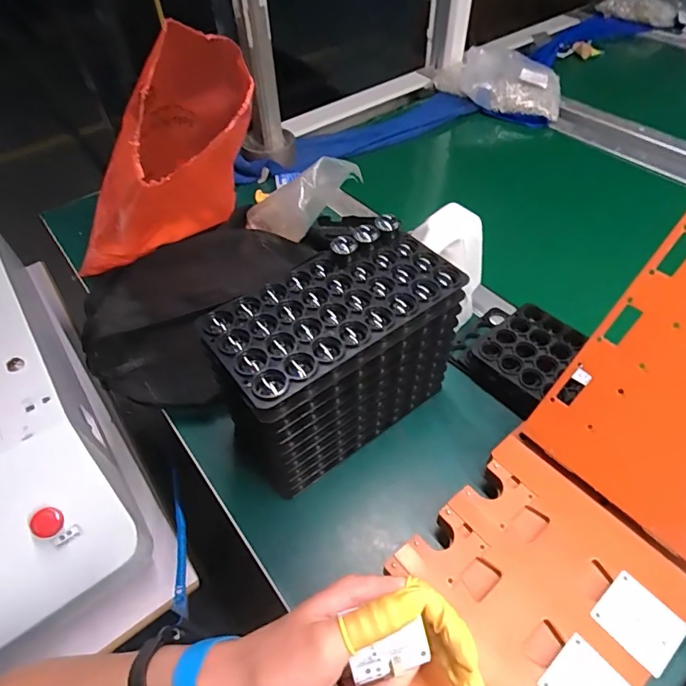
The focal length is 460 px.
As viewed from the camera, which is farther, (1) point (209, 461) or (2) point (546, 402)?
(1) point (209, 461)

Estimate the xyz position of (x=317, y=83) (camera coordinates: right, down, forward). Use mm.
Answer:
(-70, -701, 1254)

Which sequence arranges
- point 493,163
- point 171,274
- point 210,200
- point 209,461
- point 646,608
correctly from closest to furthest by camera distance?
point 646,608 → point 209,461 → point 171,274 → point 210,200 → point 493,163

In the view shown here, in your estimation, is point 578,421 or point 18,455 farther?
point 18,455

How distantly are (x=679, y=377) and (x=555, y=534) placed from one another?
14.6cm

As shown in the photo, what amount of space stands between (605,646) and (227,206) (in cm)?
62.1

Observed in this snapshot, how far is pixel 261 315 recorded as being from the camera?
34.9 centimetres

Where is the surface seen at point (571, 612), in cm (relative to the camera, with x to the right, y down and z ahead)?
(15.9, 18.8, 32.5)

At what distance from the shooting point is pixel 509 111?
84.6 cm

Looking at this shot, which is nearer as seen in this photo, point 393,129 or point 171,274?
point 171,274

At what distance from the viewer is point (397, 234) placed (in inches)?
15.74

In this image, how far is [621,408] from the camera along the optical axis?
13.98 inches

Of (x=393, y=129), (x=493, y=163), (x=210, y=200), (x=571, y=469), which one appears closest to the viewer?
(x=571, y=469)

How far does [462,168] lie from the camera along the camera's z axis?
0.934 metres

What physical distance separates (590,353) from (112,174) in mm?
471

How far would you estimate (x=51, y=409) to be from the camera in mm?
508

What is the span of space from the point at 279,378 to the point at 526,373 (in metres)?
0.257

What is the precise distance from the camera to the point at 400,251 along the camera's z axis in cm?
39.2

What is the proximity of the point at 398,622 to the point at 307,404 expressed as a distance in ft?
0.470

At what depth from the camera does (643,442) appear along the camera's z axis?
34.7cm

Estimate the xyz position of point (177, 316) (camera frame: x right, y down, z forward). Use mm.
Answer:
(-187, -30, 524)

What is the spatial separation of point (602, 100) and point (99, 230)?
42.80 inches

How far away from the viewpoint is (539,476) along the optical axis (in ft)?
1.274
